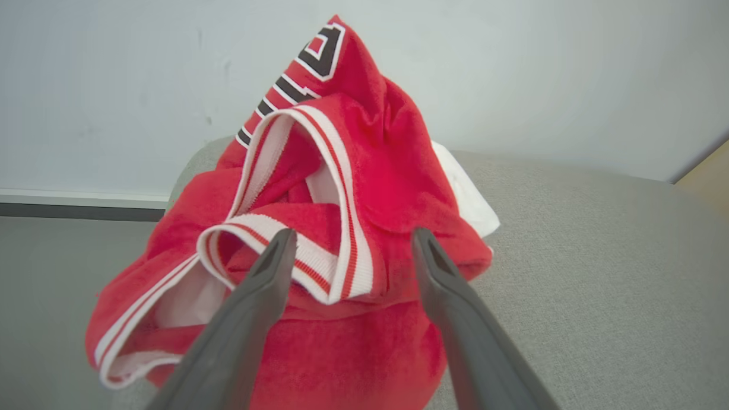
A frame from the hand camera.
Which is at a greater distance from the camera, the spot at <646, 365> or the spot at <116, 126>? spot at <116, 126>
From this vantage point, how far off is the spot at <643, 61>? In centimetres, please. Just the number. 46.5
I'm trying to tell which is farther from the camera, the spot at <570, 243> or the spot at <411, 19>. spot at <411, 19>
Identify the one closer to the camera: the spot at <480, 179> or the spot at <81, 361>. spot at <480, 179>
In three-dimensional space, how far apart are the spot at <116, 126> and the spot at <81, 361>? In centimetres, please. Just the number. 36.7
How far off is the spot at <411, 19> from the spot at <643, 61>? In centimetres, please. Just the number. 40.1
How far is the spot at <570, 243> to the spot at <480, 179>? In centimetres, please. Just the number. 11.3
